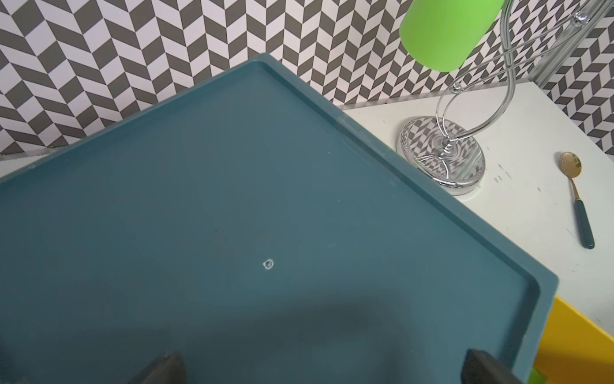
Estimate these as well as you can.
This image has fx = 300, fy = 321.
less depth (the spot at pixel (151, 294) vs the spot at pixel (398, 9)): spot at pixel (151, 294)
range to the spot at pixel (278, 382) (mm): 107
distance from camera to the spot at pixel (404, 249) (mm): 136
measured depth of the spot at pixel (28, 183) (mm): 134
